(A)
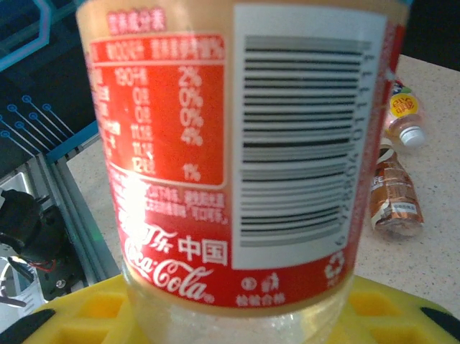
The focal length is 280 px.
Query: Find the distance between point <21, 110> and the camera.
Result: 64.9 centimetres
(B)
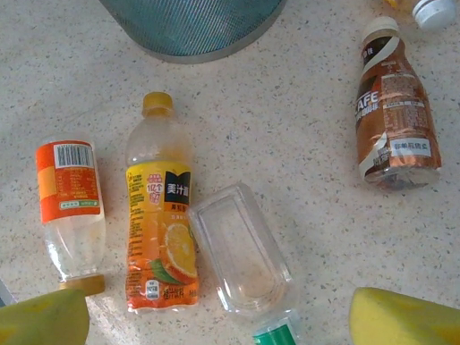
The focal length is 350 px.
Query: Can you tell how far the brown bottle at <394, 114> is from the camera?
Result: 28.1 centimetres
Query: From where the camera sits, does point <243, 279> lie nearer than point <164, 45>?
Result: yes
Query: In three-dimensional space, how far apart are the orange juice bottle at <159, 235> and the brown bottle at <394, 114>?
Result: 21.1 centimetres
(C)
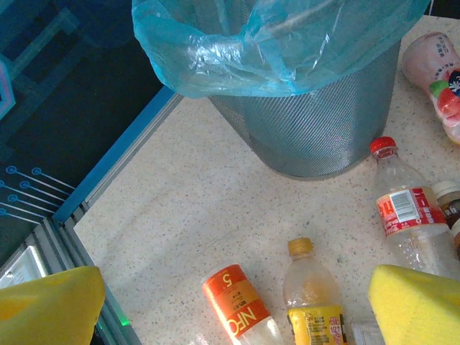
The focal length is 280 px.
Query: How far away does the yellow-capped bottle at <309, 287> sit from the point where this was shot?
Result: 31.4 centimetres
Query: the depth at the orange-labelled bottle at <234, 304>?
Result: 33.3 centimetres
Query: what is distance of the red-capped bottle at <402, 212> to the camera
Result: 30.3 centimetres
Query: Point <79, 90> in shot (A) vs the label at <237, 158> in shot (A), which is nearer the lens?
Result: the label at <237, 158> in shot (A)
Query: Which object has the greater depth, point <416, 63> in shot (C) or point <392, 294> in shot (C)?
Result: point <416, 63> in shot (C)
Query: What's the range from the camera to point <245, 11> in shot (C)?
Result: 36.6 centimetres
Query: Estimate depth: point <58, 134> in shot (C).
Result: 59.0 centimetres
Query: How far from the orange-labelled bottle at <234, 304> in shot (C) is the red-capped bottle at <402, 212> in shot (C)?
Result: 21.8 centimetres
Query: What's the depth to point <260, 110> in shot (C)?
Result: 27.0 centimetres
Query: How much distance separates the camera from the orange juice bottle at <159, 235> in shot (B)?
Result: 28.5 centimetres
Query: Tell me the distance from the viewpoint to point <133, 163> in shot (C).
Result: 60.8 centimetres
